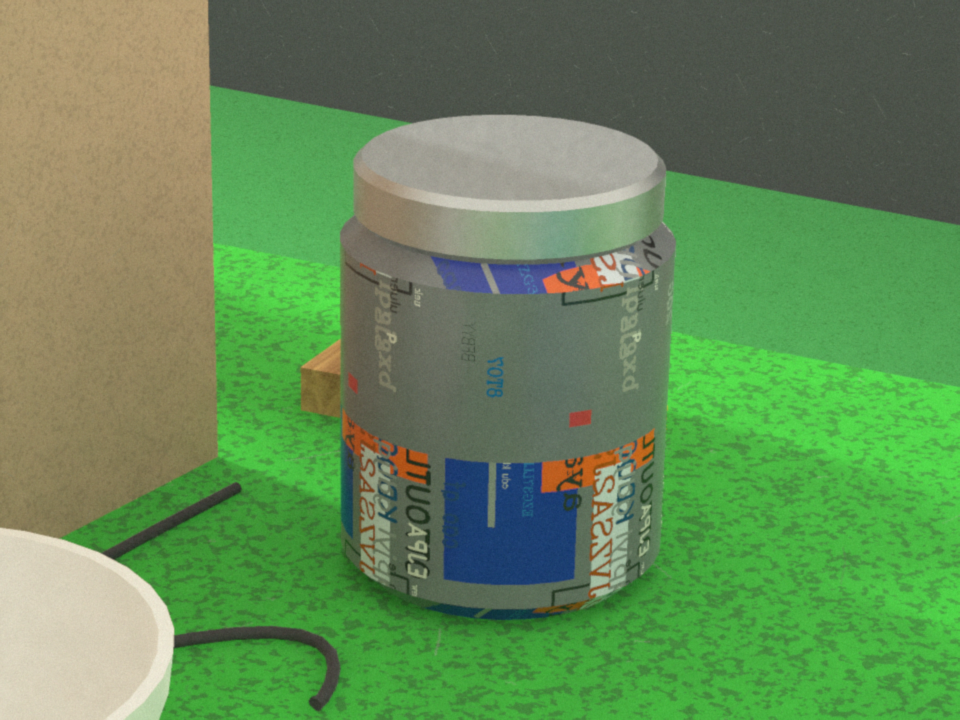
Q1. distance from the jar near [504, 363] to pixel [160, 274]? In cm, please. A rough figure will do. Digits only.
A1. 12

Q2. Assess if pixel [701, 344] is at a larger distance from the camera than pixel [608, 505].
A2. Yes

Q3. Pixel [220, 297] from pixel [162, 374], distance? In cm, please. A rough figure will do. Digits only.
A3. 15

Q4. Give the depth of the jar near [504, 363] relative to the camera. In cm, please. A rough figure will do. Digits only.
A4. 54

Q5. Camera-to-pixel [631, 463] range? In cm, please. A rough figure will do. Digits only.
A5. 56

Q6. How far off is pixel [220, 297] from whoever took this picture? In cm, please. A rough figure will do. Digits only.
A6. 77

